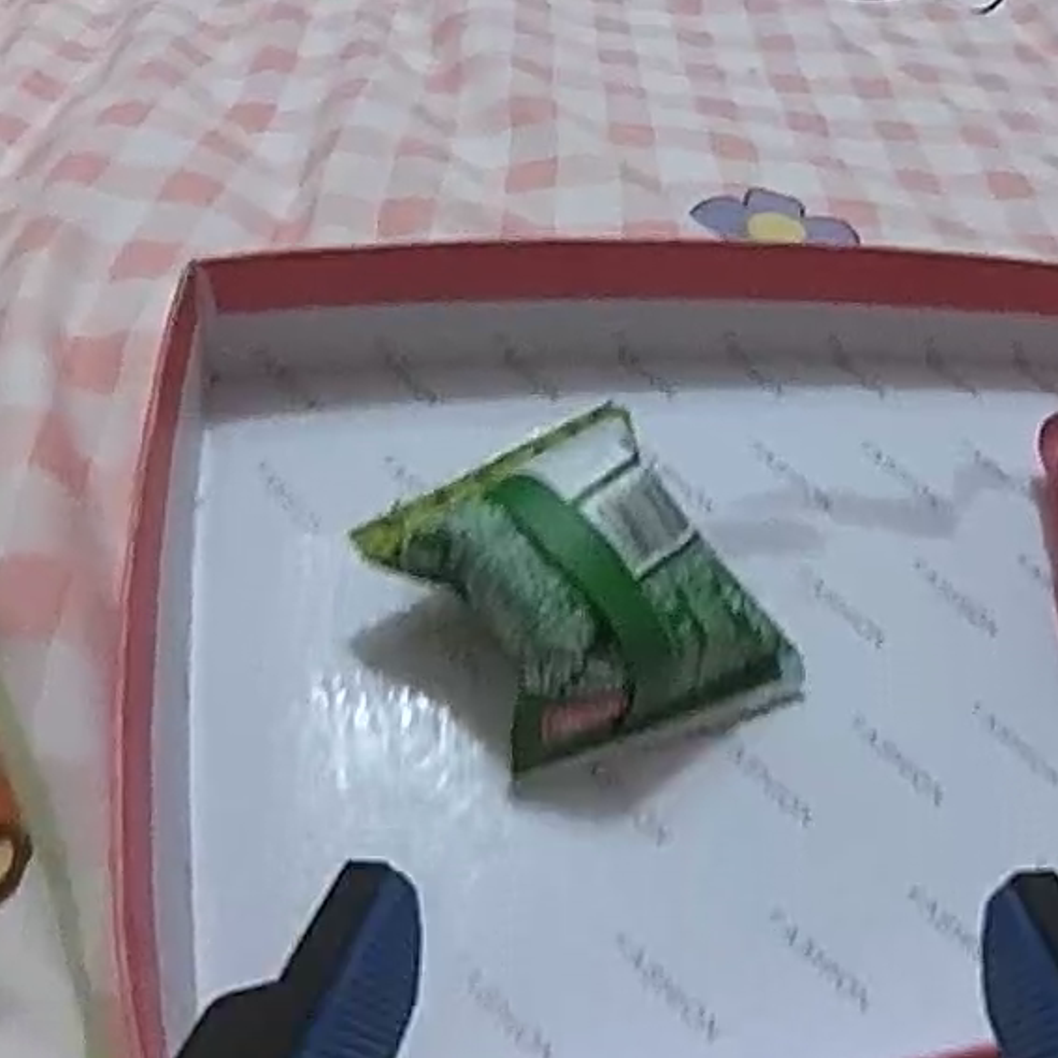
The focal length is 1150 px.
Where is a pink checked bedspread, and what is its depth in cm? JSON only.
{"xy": [341, 28], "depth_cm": 37.7}
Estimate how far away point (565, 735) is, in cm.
18.9
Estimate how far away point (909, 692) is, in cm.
22.2
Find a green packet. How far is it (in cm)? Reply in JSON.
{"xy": [621, 619], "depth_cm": 18.0}
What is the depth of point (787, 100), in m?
0.41
